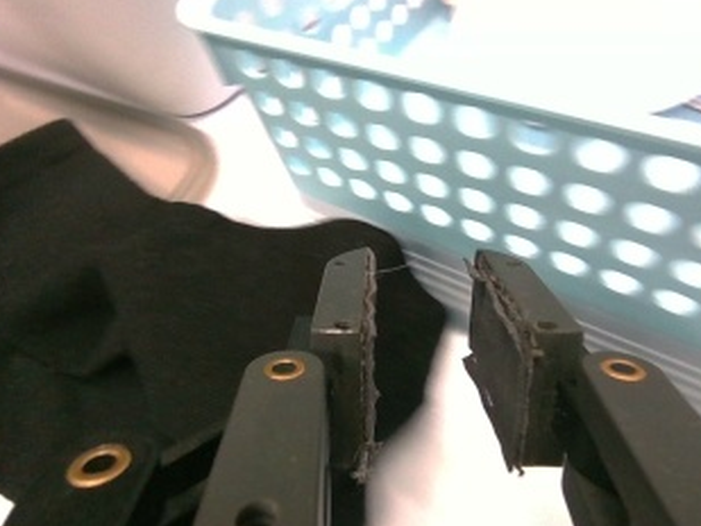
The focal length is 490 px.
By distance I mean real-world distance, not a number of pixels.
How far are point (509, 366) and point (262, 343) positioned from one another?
4.07 inches

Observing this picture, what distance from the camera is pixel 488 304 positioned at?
0.310ft

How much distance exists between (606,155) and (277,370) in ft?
0.271

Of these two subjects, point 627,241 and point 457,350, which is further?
point 457,350

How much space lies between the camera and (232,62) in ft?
0.512

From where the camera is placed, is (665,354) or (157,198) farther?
(157,198)

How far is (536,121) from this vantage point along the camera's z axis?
0.347ft

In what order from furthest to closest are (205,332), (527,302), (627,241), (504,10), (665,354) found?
(504,10), (205,332), (665,354), (627,241), (527,302)

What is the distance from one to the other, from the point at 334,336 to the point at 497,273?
3.6 cm

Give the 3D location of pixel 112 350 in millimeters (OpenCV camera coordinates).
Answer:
(-83, 30, 177)

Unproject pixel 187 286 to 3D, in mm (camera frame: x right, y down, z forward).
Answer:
(-60, 9, 186)

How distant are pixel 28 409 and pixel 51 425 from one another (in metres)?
0.012

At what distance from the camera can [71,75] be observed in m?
0.288

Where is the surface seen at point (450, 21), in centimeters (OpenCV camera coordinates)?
(5.4, -12.9, 25.8)

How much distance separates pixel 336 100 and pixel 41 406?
5.61 inches

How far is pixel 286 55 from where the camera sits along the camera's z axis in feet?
0.445

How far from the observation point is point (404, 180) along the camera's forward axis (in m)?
0.157

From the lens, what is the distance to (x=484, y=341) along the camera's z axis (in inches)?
3.92

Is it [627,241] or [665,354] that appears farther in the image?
[665,354]

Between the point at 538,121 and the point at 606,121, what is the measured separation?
0.015 metres

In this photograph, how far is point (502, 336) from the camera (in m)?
0.087

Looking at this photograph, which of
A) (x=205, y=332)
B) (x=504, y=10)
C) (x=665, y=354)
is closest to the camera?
(x=665, y=354)

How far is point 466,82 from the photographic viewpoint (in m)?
0.109
